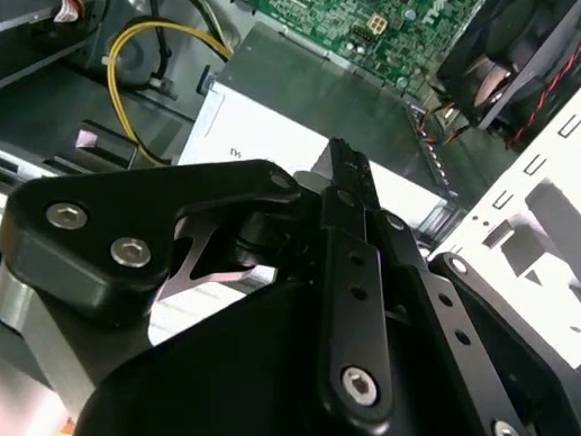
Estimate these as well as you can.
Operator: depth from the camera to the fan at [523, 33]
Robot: around 8.2 inches
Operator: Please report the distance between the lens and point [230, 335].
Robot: around 2.9 inches
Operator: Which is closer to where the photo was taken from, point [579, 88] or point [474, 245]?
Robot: point [579, 88]
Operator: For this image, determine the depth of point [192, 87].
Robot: around 14.3 inches
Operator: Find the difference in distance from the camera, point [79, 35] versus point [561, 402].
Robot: around 9.2 inches
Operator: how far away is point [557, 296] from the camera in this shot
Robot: around 18.5 inches
